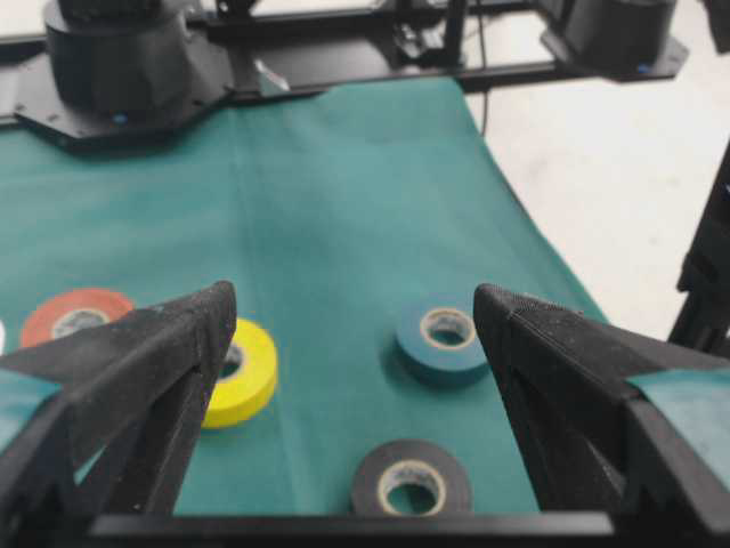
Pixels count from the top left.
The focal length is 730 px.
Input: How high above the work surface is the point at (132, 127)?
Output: ~2.1cm
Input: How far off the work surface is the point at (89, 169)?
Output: ~0.0cm
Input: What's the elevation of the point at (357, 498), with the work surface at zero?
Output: ~2.0cm
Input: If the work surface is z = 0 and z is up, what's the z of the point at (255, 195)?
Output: ~0.0cm
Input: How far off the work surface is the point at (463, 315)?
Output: ~1.7cm
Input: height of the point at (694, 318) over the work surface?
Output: ~10.4cm
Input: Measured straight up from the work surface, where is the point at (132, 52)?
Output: ~7.7cm
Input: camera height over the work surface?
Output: ~38.5cm
